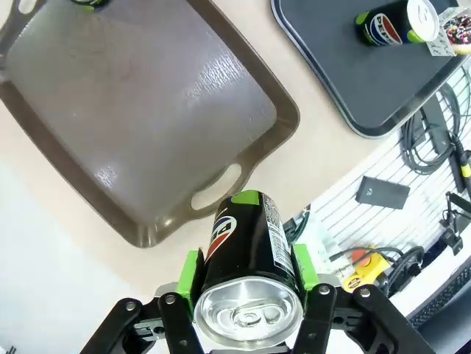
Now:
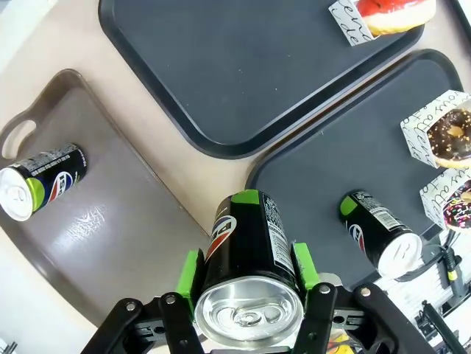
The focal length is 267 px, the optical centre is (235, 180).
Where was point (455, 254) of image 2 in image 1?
[465, 148]
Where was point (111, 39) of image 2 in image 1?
out of view
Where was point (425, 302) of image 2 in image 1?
[448, 193]
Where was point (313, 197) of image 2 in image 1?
[332, 13]
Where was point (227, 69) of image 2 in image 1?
out of view
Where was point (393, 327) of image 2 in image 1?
on the gripper
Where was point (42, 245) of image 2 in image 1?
[41, 107]
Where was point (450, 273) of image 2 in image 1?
[463, 168]
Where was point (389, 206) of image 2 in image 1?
hidden
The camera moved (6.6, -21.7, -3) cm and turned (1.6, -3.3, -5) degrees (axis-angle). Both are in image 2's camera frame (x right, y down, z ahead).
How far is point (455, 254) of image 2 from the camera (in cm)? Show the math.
Match in image 1: (465, 148)
Lens distortion: too large to triangulate
Depth ≈ 54.3 cm
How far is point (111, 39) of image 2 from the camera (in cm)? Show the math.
Match in image 1: out of view, so can't triangulate
Depth ≈ 24.1 cm
